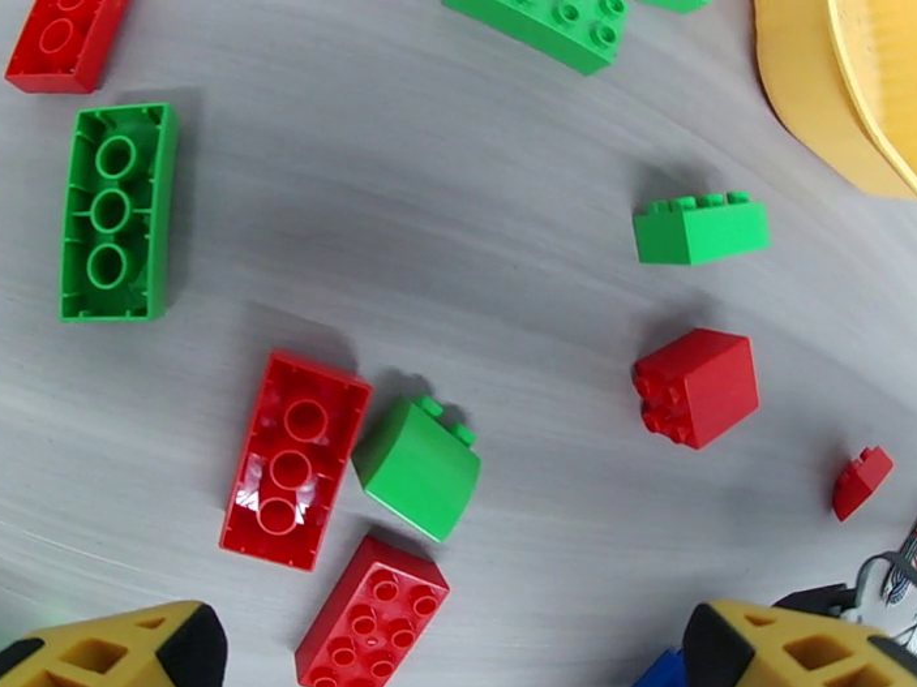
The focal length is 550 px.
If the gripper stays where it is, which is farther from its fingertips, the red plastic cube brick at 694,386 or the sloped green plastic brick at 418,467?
The red plastic cube brick.

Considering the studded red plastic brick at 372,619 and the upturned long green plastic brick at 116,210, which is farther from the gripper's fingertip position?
The upturned long green plastic brick.

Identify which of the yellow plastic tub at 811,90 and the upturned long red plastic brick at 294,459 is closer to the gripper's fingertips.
The upturned long red plastic brick.

